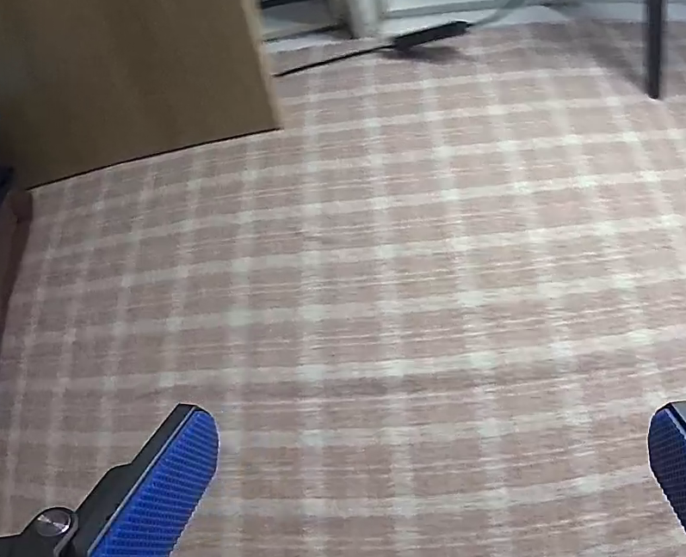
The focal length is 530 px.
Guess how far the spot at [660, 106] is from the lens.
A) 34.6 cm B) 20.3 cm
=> A) 34.6 cm
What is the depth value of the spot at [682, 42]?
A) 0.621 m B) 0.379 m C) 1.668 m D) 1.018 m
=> B) 0.379 m
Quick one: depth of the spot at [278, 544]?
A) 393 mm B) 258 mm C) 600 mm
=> B) 258 mm
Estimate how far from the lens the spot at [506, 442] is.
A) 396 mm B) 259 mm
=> B) 259 mm
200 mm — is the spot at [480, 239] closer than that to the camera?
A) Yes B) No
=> B) No
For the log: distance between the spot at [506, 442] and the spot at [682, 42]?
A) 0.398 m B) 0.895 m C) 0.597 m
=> A) 0.398 m
